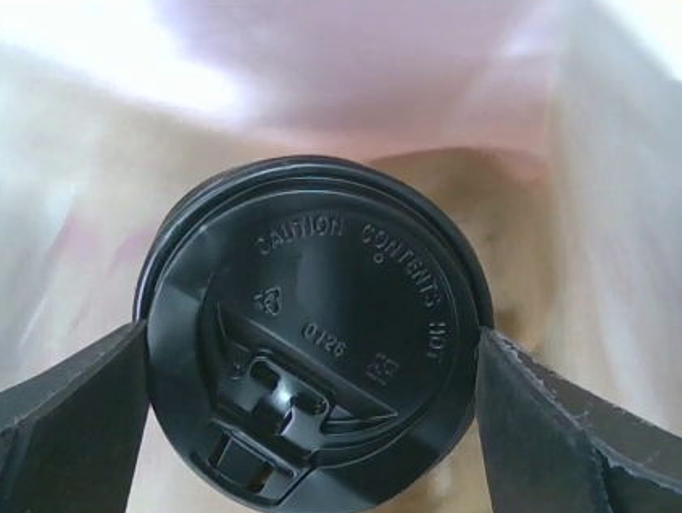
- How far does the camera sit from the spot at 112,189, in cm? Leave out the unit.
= 35.0
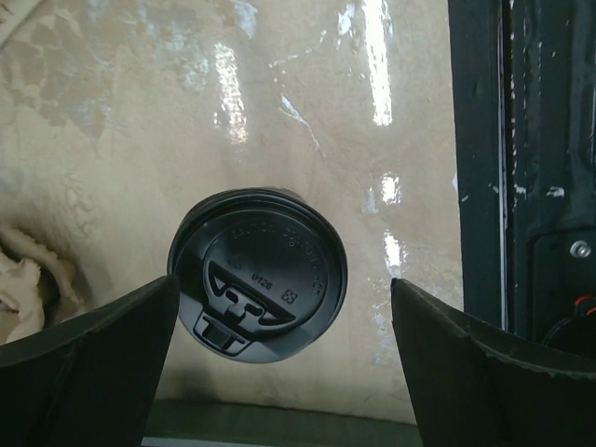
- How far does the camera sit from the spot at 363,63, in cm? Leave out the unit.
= 25.9
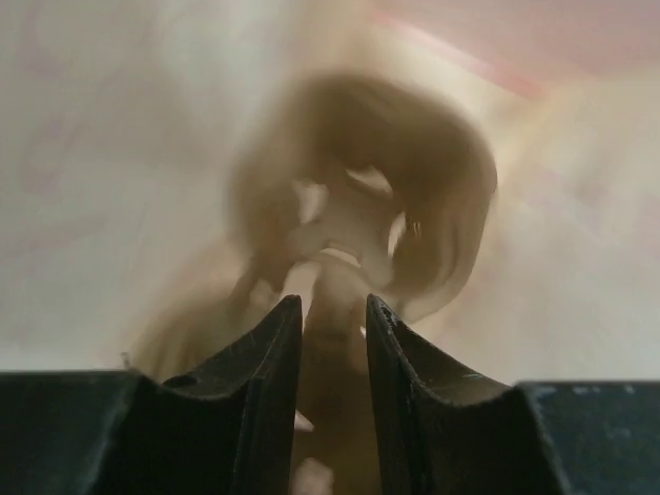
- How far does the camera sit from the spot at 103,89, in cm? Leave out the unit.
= 22.1
